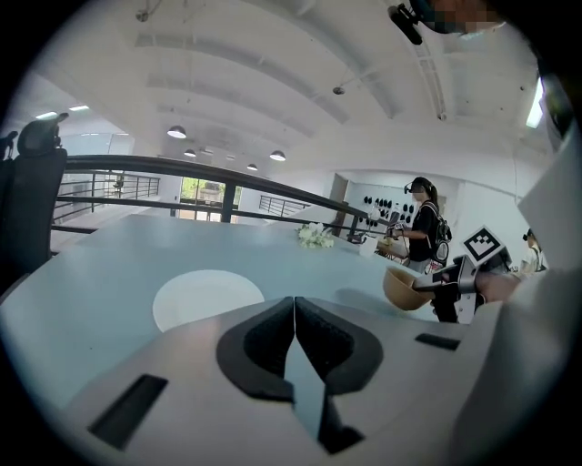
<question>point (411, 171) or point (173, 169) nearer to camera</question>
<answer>point (173, 169)</answer>
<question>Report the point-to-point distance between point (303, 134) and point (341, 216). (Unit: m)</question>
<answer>approx. 3.18 m</answer>
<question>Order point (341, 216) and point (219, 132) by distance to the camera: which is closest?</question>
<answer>point (341, 216)</answer>
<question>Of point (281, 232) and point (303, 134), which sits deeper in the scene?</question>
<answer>point (303, 134)</answer>
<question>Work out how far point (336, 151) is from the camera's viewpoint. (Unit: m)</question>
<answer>approx. 3.68 m</answer>
